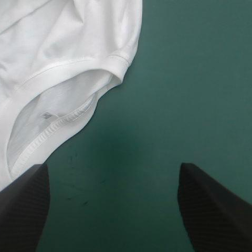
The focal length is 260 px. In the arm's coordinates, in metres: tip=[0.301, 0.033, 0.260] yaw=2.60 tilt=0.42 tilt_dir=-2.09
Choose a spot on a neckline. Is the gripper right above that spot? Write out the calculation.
Neckline: pixel (54, 113)
Where the gripper would land: (111, 149)
Offset right in the picture ≈ -0.066 m
Offset up in the picture ≈ 0.042 m
Picture right, in the arm's axes = (cos(yaw), sin(yaw)) = (cos(2.60), sin(2.60)) = (-0.857, 0.516)
Picture up, in the arm's axes = (-sin(yaw), cos(yaw)) = (-0.516, -0.857)
Move = offset right × picture right + offset up × picture up = -0.066 × (-0.857, 0.516) + 0.042 × (-0.516, -0.857) = (0.035, -0.070) m
New position = tip + move = (0.301, 0.033) + (0.035, -0.070) = (0.336, -0.037) m
Length of the move = √(0.035² + (-0.070)²) = 0.078 m
Lined up (within 0.02 m)? 0.078 ≥ 0.02, so no
